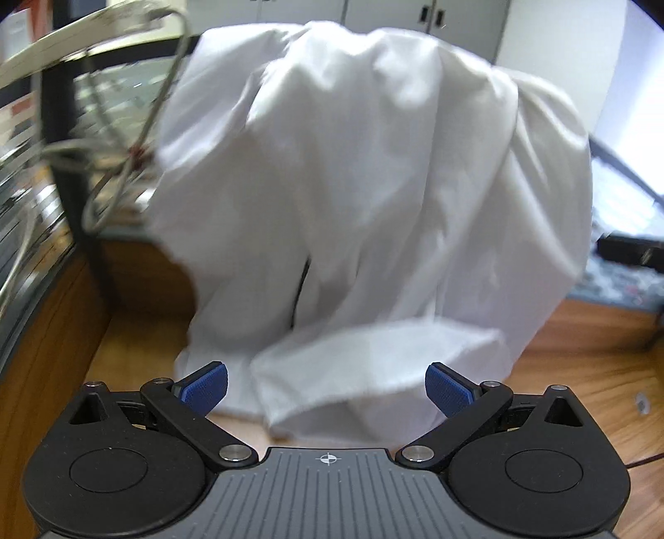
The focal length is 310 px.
[request] Between the surface at (422, 74) and the surface at (282, 435), what's closest to the camera?
[reply] the surface at (422, 74)
[request] Between the surface at (184, 310) and the surface at (294, 395), what's closest to the camera?
[reply] the surface at (294, 395)
[request] Between the surface at (423, 326) and the surface at (133, 341), what's closest to the camera?
[reply] the surface at (423, 326)
[request] please estimate depth for the surface at (176, 282)
Answer in centimetres.
[reply] 34.0 cm
[request] How much is the distance from the surface at (423, 326) to the surface at (176, 282)? Answer in centimetres.
[reply] 28.3 cm
